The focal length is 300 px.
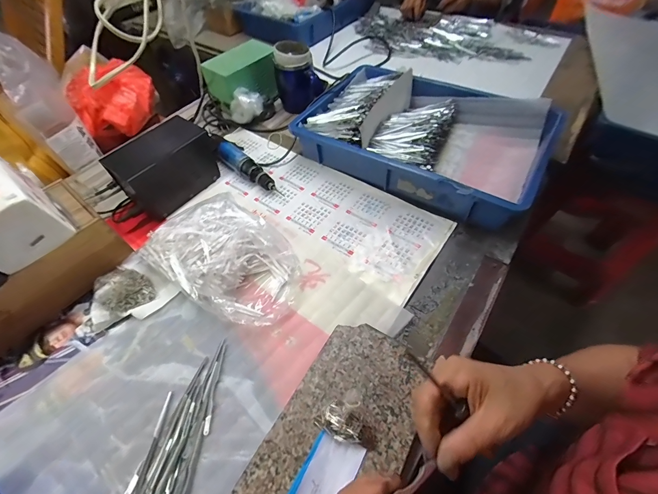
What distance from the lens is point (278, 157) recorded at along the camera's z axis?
0.65 meters

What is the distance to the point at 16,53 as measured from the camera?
0.73 metres

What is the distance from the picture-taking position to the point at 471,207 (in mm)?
466

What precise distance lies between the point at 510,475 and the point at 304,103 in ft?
2.50

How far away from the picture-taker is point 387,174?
521 millimetres

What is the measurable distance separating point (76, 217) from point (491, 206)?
60.4 centimetres

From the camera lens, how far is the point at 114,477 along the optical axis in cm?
33.8

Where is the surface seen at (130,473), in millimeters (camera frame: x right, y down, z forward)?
(-222, 253, 340)

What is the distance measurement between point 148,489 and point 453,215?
0.55m

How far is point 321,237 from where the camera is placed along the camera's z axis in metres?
0.52

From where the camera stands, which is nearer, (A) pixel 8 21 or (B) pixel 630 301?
(B) pixel 630 301

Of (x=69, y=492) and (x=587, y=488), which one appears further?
(x=69, y=492)

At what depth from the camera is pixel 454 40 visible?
936 millimetres

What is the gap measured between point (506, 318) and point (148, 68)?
1.87 metres

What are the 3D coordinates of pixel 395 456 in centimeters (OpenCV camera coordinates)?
(6.6, 20.9, 30.4)

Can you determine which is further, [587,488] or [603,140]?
[603,140]

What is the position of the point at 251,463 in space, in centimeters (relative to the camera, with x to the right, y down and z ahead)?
(-7.9, 22.1, 31.0)

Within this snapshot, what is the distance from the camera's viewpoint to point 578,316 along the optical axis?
1.07 metres

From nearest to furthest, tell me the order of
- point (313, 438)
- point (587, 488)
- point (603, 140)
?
point (587, 488) → point (313, 438) → point (603, 140)

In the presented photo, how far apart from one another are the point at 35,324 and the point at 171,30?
3.422 ft

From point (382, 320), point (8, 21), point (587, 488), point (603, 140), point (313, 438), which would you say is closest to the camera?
point (587, 488)

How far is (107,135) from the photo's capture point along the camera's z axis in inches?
27.98

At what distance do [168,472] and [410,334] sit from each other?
1.051ft
